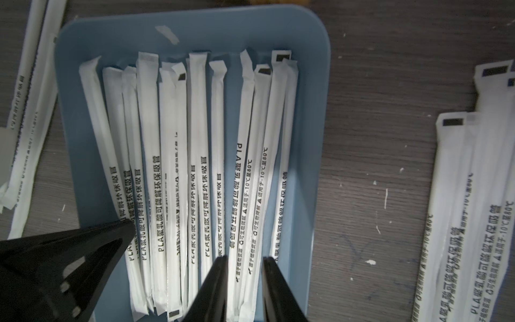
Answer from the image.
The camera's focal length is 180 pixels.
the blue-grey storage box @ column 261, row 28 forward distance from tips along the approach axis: 7.6 cm
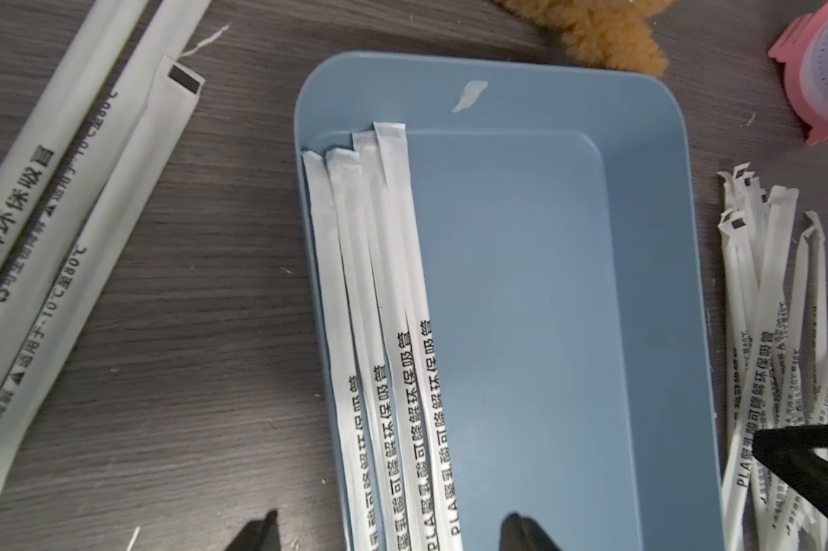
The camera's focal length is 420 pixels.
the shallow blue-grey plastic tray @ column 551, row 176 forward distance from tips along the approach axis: 15.6 cm
